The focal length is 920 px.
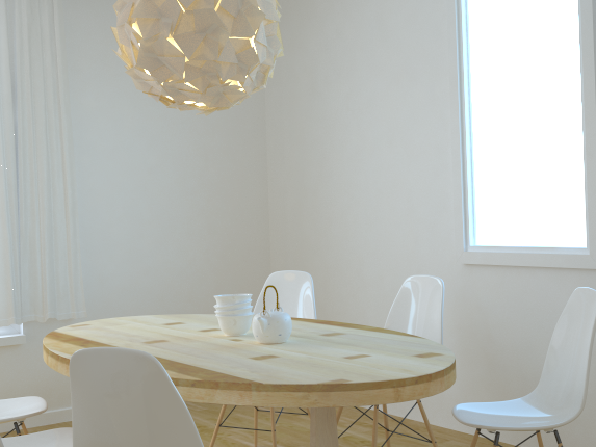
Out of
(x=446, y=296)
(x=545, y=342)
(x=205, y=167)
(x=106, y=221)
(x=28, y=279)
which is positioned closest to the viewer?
(x=545, y=342)

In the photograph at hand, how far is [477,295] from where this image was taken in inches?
186

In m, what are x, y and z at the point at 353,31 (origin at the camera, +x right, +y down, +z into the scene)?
(0.33, -1.16, 5.51)

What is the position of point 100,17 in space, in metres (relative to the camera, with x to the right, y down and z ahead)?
(-1.21, -1.27, 5.69)

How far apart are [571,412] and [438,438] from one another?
69.0 inches

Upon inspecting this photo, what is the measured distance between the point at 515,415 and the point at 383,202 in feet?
7.32

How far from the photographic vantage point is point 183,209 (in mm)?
6001

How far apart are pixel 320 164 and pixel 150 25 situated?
2.70 m

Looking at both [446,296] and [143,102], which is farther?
[143,102]

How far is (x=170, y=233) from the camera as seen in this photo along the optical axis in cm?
595

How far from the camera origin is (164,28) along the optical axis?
320 cm

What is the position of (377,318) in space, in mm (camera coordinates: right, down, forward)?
(467, 560, 5424)

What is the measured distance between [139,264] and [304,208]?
1.10 meters

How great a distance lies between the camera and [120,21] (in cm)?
333

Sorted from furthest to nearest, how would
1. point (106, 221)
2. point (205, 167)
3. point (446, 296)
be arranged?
point (205, 167) > point (106, 221) > point (446, 296)

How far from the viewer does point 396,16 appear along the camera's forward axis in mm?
5167

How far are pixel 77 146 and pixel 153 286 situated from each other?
100cm

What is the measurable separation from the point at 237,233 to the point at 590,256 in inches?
109

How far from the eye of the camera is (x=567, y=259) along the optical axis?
13.7 ft

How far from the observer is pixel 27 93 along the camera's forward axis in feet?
17.6

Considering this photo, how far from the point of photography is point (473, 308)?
4752 mm

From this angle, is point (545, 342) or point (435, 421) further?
point (435, 421)
